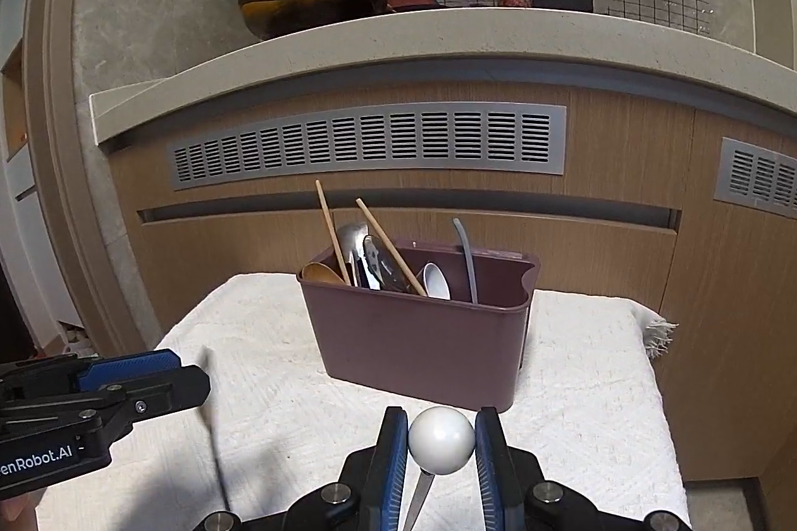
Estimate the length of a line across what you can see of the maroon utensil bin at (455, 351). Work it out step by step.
Real span ≈ 13.2 cm
Edges: (396, 392), (423, 243)
Span in the image = √((423 − 396)² + (392 − 243)²) = 151 px
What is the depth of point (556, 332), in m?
0.402
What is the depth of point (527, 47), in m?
0.313
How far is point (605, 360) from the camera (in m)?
0.359
